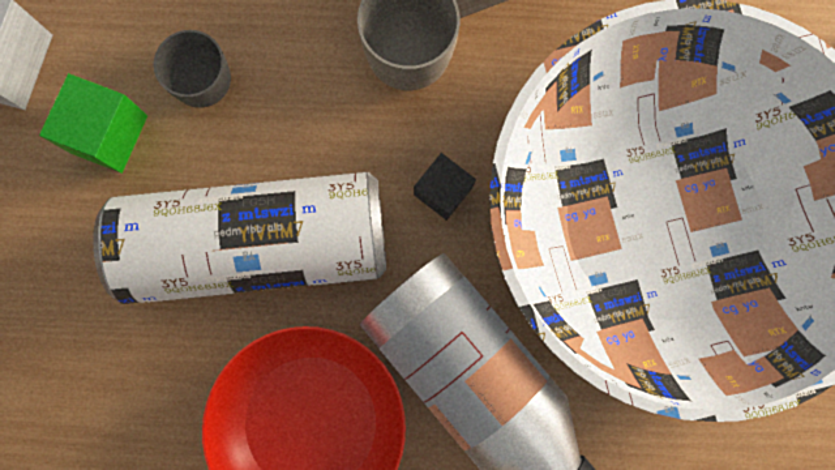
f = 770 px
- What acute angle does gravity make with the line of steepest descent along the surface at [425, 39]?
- Approximately 90 degrees
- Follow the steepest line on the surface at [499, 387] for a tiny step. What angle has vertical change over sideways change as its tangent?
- Approximately 8 degrees
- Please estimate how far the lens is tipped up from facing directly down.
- Approximately 8 degrees
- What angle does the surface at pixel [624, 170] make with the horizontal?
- Approximately 0 degrees
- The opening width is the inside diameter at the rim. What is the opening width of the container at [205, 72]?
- Approximately 34 mm
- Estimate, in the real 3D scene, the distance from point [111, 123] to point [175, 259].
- Approximately 81 mm
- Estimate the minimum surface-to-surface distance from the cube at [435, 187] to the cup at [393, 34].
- Approximately 40 mm
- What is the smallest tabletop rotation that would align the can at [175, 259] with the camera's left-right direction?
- Approximately 6 degrees
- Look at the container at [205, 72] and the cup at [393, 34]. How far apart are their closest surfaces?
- Approximately 71 mm
